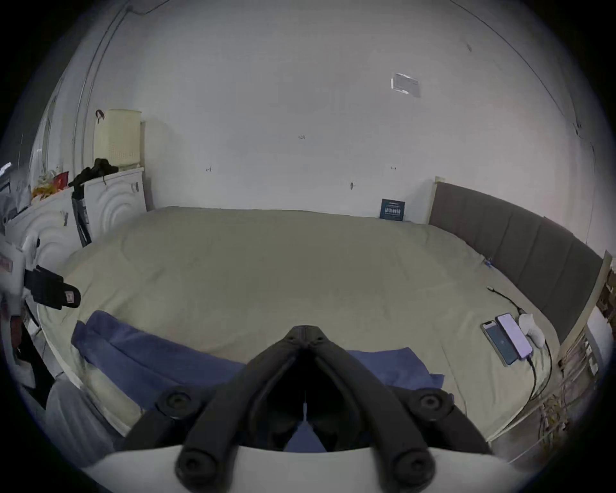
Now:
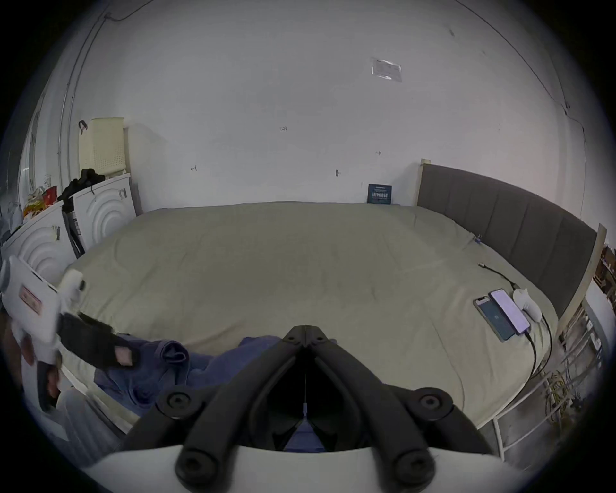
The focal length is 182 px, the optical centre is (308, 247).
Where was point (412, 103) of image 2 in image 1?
[429, 120]
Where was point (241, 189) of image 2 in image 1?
[255, 194]
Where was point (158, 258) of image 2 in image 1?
[167, 256]
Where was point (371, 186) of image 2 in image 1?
[384, 201]
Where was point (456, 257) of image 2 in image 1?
[466, 279]
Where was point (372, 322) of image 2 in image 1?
[383, 340]
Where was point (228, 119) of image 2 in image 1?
[247, 123]
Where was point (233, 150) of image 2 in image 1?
[250, 154]
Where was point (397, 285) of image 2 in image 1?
[409, 305]
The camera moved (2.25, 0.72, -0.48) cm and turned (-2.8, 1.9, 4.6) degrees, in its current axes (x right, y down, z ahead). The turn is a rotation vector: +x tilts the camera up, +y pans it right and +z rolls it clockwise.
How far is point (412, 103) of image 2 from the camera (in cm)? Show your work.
In image 1: (429, 120)
Lens distortion: too large to triangulate
Depth ~ 85.1 cm
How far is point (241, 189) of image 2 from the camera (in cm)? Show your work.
In image 1: (255, 194)
Lens distortion: small
With the camera's turn undone = (255, 194) rotated by (2.8, -1.9, -4.6) degrees = (243, 188)
Disparity in x = 243 - 241 = 2 px, too small to triangulate
Depth ~ 111.7 cm
